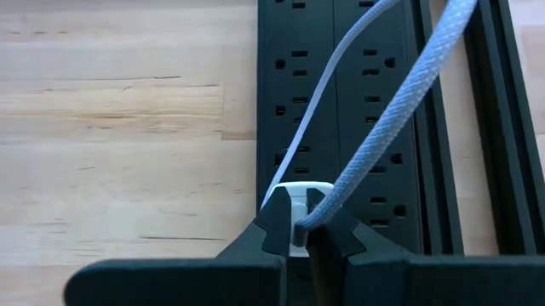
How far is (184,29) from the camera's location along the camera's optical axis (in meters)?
0.210

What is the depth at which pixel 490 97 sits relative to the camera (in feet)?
0.610

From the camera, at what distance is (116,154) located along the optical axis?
7.65 inches

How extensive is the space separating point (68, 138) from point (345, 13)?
207 mm

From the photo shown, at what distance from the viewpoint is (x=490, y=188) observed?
7.31 inches

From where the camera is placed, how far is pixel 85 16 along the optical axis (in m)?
0.212

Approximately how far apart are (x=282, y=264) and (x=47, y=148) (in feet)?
0.750

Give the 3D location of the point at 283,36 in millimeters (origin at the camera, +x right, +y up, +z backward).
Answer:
(7, 70, -166)

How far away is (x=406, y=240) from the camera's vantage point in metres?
0.153

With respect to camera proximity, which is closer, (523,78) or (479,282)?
(479,282)

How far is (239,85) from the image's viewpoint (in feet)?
0.665

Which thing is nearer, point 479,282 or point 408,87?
point 479,282

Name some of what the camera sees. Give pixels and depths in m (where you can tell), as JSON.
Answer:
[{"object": "braided white cord", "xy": [400, 93]}, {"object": "white plug", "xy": [293, 208], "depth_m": 0.088}, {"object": "black power strip", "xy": [341, 101], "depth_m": 0.161}]

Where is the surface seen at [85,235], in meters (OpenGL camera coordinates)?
(-0.126, -0.055, -0.185)

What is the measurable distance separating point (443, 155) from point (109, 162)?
0.726ft

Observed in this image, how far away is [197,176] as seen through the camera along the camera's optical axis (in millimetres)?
192

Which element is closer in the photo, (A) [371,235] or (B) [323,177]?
(A) [371,235]

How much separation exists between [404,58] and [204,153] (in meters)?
0.142
